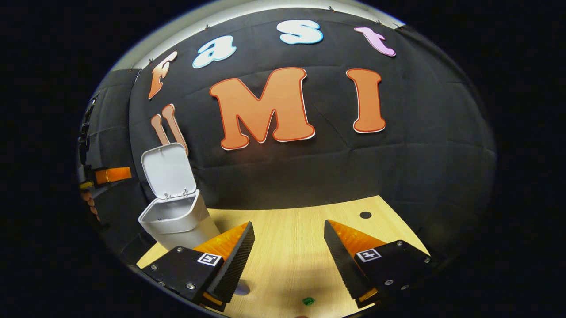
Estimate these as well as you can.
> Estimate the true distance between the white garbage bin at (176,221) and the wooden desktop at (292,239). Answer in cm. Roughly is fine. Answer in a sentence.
The vector from the white garbage bin at (176,221) to the wooden desktop at (292,239) has a length of 34 cm.
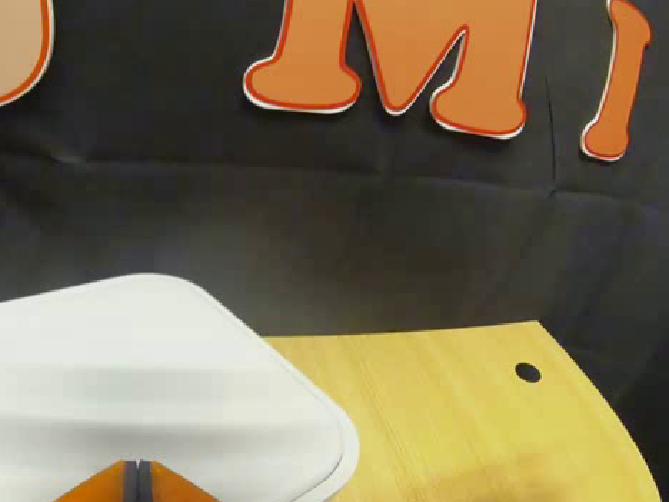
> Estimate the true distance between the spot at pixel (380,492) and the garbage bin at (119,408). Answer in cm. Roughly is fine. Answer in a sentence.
The vector from the spot at pixel (380,492) to the garbage bin at (119,408) has a length of 43 cm.
